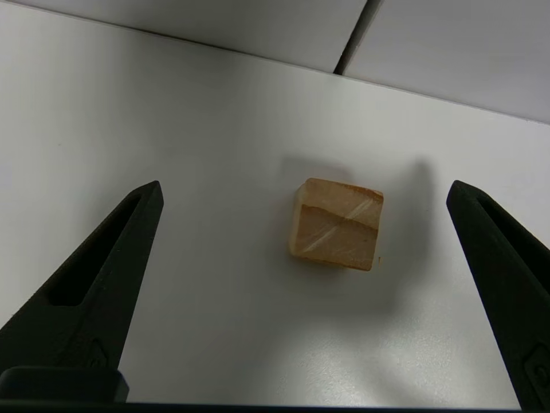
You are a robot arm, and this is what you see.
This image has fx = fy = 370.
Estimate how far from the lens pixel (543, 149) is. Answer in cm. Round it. 17 centimeters
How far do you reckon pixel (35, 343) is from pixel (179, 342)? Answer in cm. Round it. 8 centimeters
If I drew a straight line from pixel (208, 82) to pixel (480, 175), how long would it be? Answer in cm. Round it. 13 centimeters
